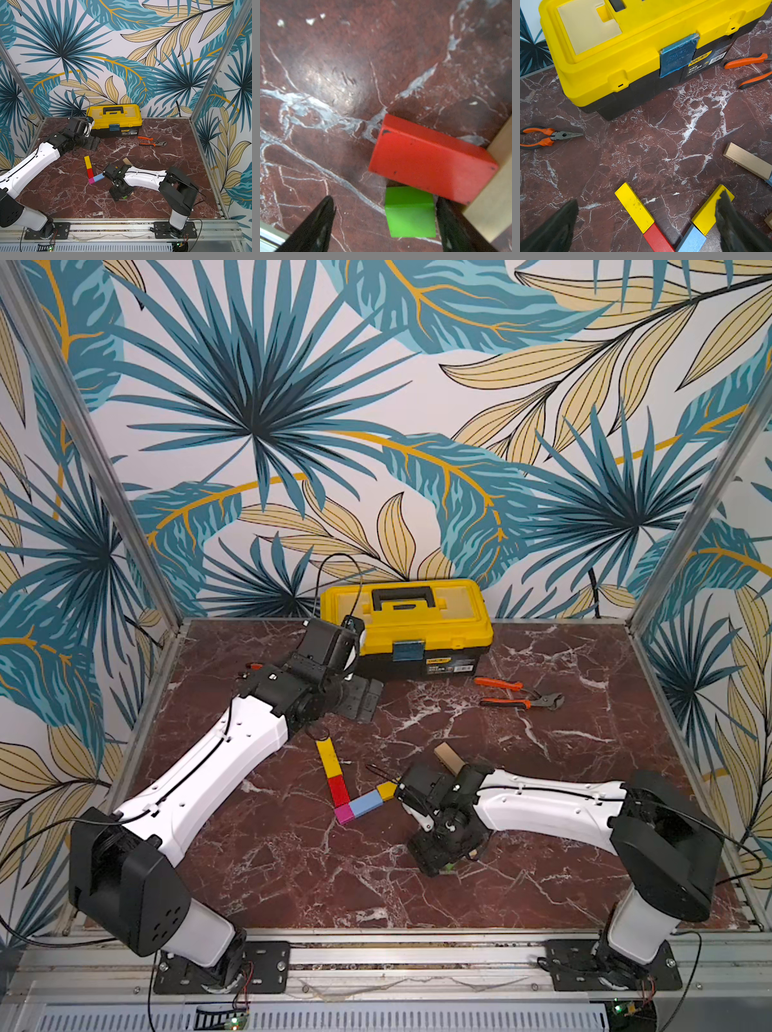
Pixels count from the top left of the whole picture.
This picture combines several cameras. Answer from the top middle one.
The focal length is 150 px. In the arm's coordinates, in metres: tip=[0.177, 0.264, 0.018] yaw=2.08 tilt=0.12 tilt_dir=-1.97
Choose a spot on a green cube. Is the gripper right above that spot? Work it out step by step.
Green cube: at (409, 212)
Where the gripper would land: (385, 202)
Error right in the picture ≈ 0.016 m
Error up in the picture ≈ -0.003 m
Picture right, in the arm's axes = (cos(yaw), sin(yaw)) = (cos(2.08), sin(2.08)) = (-0.487, 0.873)
Picture up, in the arm's axes = (-sin(yaw), cos(yaw)) = (-0.873, -0.487)
Move = error right · picture right + error up · picture up = 0.016 · (-0.487, 0.873) + (-0.003) · (-0.873, -0.487) = (-0.005, 0.015) m
Target = tip + move = (0.177, 0.264) + (-0.005, 0.015) = (0.172, 0.279) m
Length of the move = √((-0.005)² + 0.015²) = 0.016 m
Lined up (within 0.02 m)? 0.016 < 0.02, so yes
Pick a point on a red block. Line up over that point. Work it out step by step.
Red block: at (429, 158)
Where the gripper would land: (385, 202)
Error right in the picture ≈ 0.022 m
Error up in the picture ≈ 0.038 m
Picture right, in the arm's axes = (cos(yaw), sin(yaw)) = (cos(2.08), sin(2.08)) = (-0.487, 0.873)
Picture up, in the arm's axes = (-sin(yaw), cos(yaw)) = (-0.873, -0.487)
Move = error right · picture right + error up · picture up = 0.022 · (-0.487, 0.873) + 0.038 · (-0.873, -0.487) = (-0.044, 0.001) m
Target = tip + move = (0.177, 0.264) + (-0.044, 0.001) = (0.133, 0.265) m
Length of the move = √((-0.044)² + 0.001²) = 0.044 m
Lined up before moving (within 0.02 m)? 0.044 ≥ 0.02, so no
